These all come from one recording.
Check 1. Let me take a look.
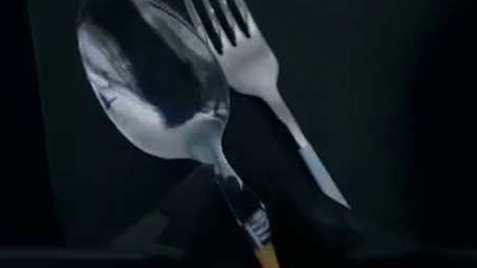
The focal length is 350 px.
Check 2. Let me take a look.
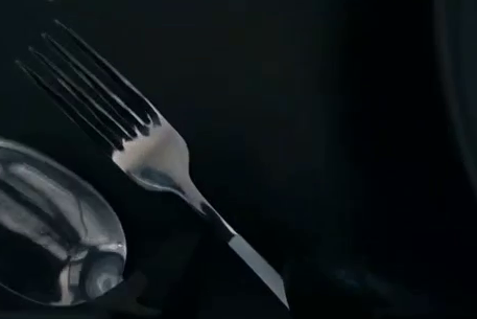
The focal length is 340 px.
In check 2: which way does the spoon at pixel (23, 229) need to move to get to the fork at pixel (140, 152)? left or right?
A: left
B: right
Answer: B
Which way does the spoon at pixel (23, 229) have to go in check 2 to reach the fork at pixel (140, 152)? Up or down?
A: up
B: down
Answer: A
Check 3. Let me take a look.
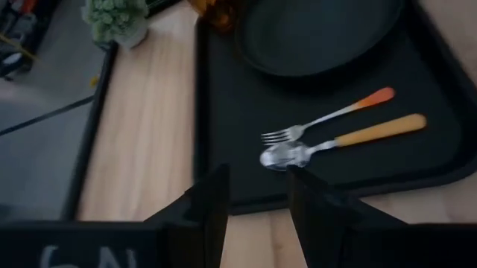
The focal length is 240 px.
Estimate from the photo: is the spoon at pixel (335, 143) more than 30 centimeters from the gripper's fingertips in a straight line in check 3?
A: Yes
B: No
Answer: B
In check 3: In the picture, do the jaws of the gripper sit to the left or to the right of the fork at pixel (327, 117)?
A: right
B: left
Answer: B
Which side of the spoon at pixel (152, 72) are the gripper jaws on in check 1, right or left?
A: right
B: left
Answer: A
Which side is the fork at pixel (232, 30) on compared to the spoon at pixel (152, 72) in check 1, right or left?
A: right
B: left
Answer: A
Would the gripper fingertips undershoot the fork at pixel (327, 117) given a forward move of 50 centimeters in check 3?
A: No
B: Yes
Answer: A
